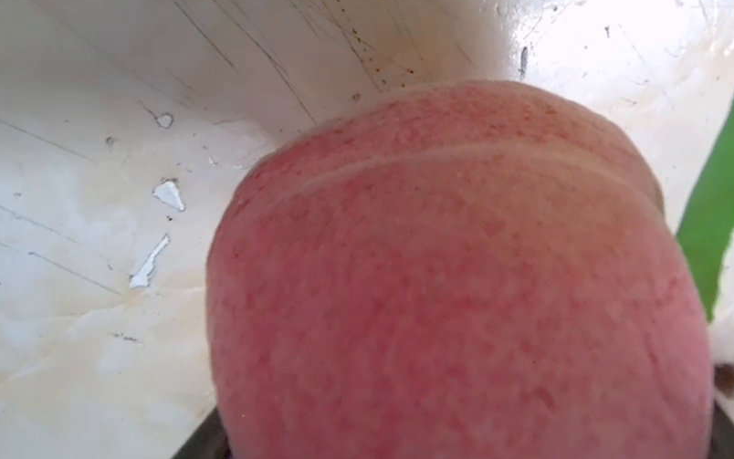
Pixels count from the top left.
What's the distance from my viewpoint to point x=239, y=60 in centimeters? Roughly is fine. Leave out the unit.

12

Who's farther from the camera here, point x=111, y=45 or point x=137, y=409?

point x=137, y=409

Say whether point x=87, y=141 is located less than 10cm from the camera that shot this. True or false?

False

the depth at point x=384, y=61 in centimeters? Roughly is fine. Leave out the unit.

12

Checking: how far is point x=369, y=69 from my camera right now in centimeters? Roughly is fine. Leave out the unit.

12

